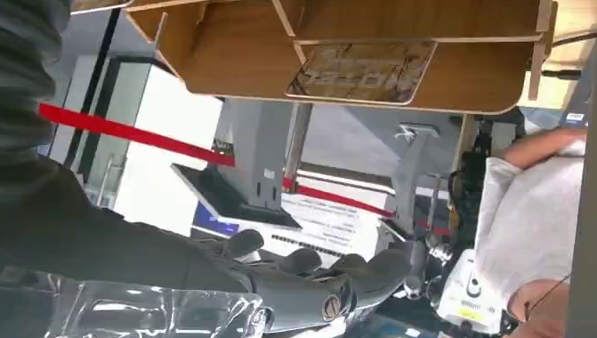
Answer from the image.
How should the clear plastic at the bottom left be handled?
Move it gently and keep it from snagging on the moving robot parts.
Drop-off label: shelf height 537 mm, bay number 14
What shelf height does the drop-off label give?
537 mm
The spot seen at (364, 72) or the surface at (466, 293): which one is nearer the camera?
the spot seen at (364, 72)
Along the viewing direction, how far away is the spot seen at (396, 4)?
roughly 0.16 m
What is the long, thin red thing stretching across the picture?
A red strap or band
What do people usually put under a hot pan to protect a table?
A trivet or heat-resistant mat
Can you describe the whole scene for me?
The view is tilted, with a dark grey robot hand or arm reaching in from the left and brown wood-look furniture along the top. A person in a light-coloured top is on the right, and the background looks like a bright indoor space with signs or panels.
